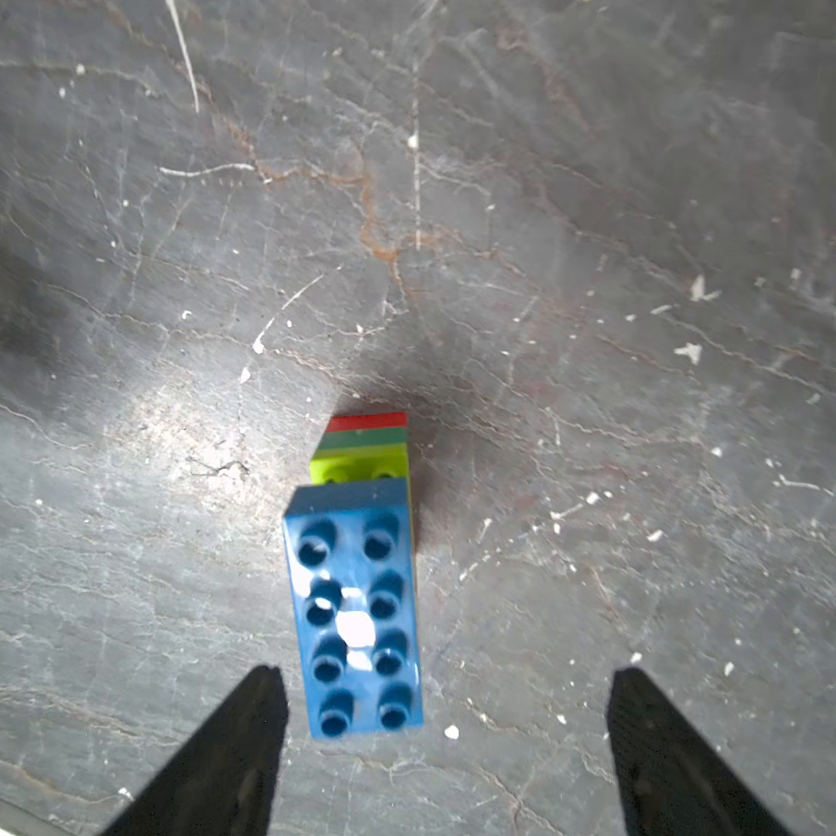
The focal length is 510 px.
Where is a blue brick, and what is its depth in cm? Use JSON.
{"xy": [348, 523], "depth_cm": 13.0}
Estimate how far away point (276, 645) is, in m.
0.232
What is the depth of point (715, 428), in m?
0.227
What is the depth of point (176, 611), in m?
0.223
